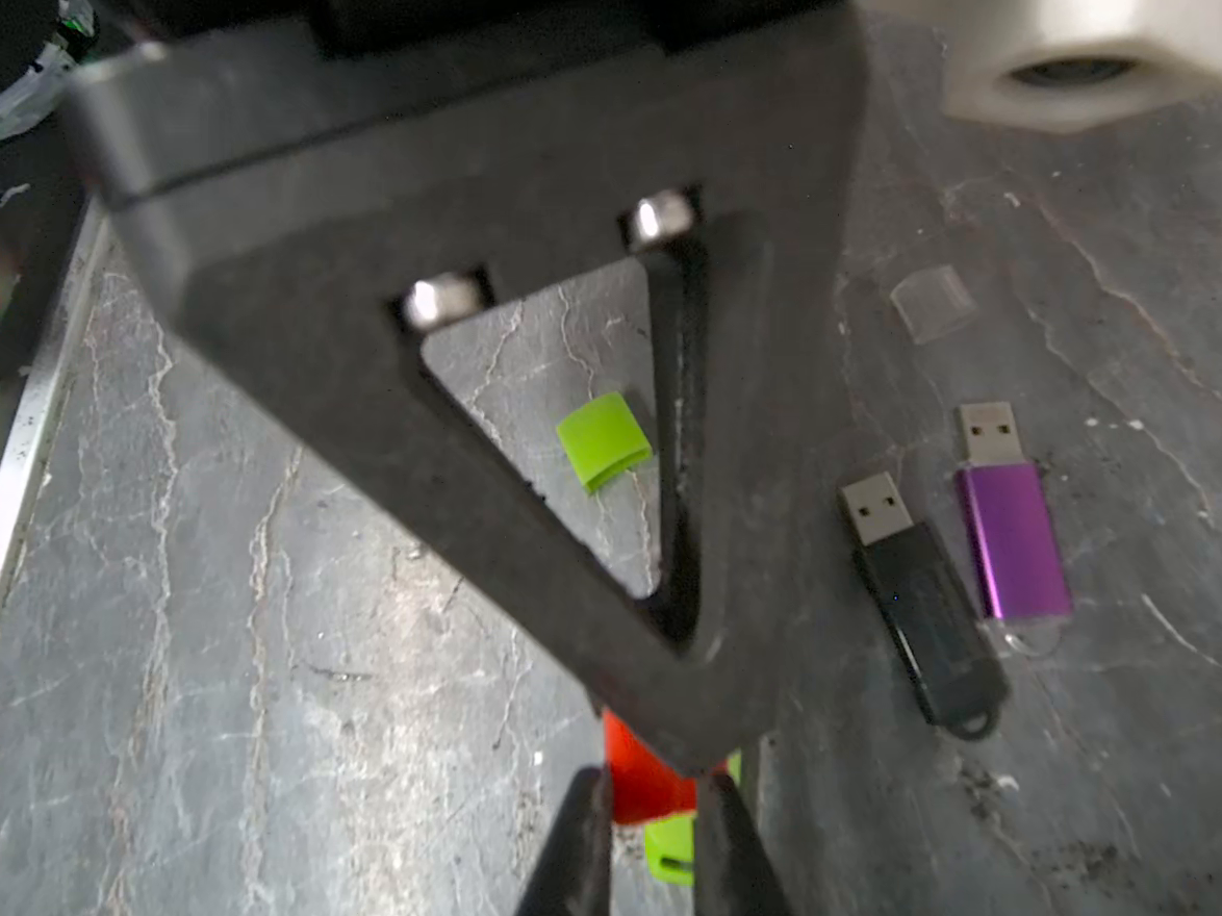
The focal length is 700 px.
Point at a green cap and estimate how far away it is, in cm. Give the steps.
Position in the image: (599, 433)
Opposite edges: (569, 461), (635, 419)
Span in the image = √((635 − 569)² + (461 − 419)²) = 78 px
Physical span ≈ 1.8 cm
Depth = focal length × physical span / span in the image = 700 × 1.8 / 78 = 16.2 cm
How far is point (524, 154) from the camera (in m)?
0.059
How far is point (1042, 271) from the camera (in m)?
0.182
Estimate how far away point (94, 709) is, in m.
0.160
